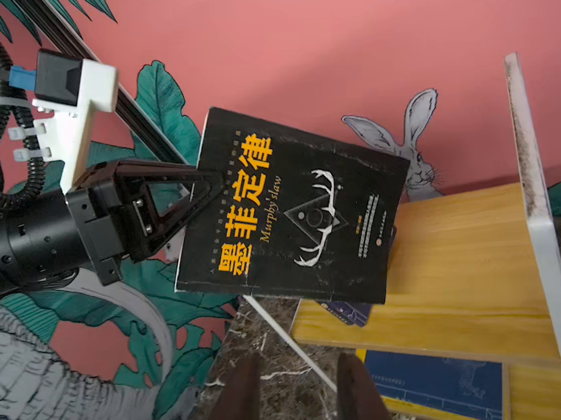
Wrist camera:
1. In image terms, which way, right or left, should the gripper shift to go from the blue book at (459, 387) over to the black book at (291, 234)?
left
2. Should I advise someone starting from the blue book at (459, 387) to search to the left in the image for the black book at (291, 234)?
yes
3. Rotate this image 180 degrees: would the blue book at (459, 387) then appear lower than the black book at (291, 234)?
no
